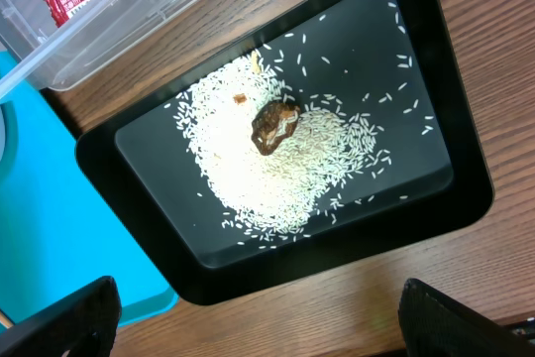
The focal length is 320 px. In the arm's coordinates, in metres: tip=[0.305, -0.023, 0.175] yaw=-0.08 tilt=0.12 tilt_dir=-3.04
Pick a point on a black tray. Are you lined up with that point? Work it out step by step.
Black tray: pixel (132, 149)
Where the gripper would land: (284, 128)
Gap right in the picture ≈ -0.134 m
Gap up in the picture ≈ -0.029 m
Picture right, in the arm's axes = (cos(yaw), sin(yaw)) = (cos(-0.08), sin(-0.08)) = (0.997, -0.080)
Picture up, in the arm's axes = (-sin(yaw), cos(yaw)) = (0.080, 0.997)
Move = gap right × picture right + gap up × picture up = -0.134 × (0.997, -0.080) + (-0.029) × (0.080, 0.997) = (-0.136, -0.018) m
New position = tip + move = (0.305, -0.023) + (-0.136, -0.018) = (0.169, -0.041) m
Distance to move = √((-0.136)² + (-0.018)²) = 0.137 m
Lined up (within 0.02 m)? 0.137 ≥ 0.02, so no
